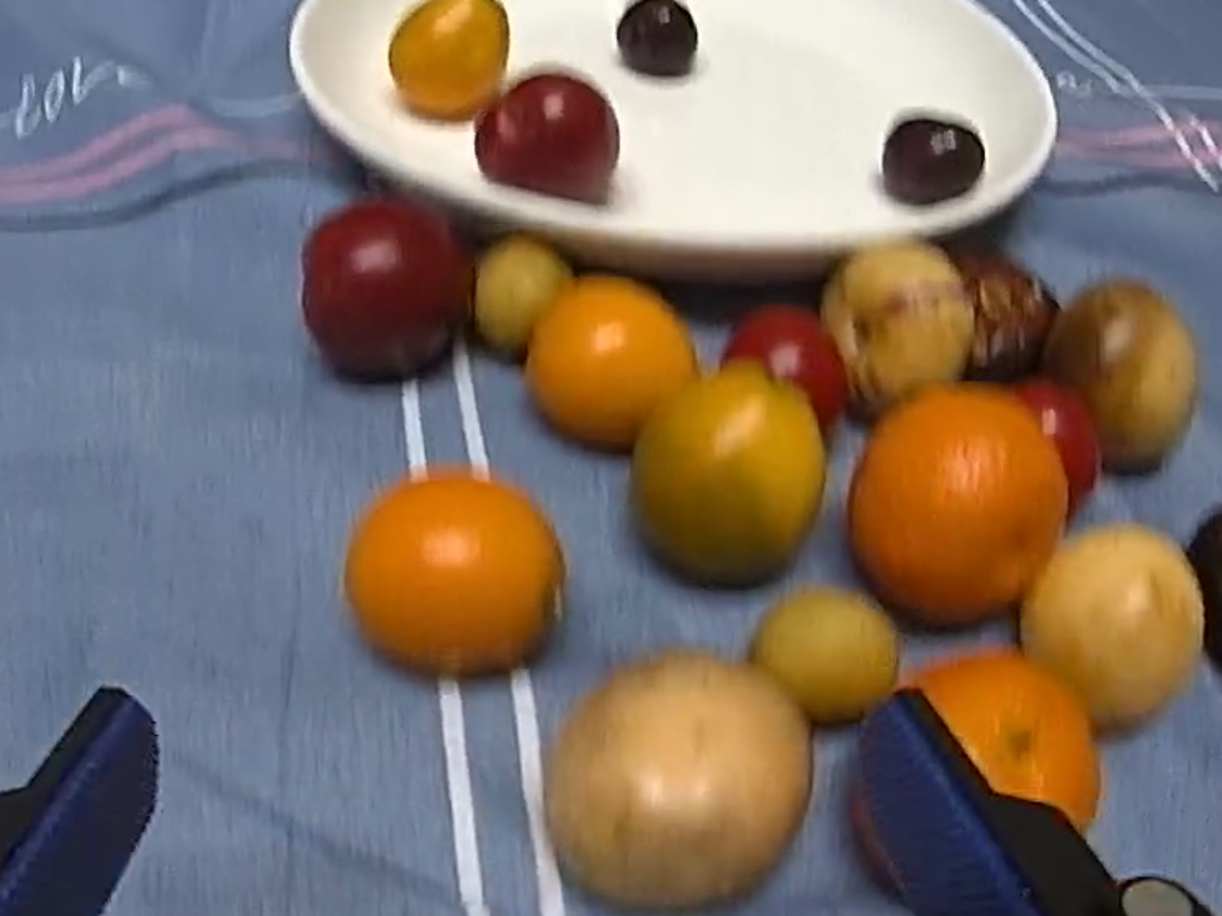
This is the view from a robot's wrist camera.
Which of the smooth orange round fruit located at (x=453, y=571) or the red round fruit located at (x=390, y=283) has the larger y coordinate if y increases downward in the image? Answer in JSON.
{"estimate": "the smooth orange round fruit"}
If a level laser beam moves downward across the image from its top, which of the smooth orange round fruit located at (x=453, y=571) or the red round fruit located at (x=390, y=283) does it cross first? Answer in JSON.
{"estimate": "the red round fruit"}
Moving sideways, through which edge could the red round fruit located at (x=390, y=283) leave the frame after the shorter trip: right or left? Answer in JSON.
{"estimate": "left"}
